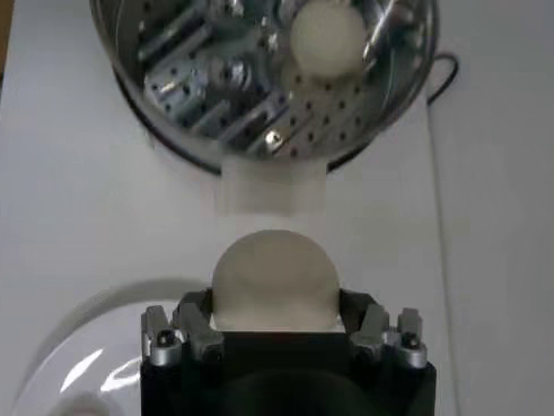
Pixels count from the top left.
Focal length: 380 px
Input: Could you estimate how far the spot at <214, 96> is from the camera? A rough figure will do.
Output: roughly 36 cm
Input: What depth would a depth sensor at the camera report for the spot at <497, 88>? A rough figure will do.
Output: roughly 46 cm
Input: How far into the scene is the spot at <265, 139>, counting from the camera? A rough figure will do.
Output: roughly 36 cm
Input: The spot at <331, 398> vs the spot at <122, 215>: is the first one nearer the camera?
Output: yep
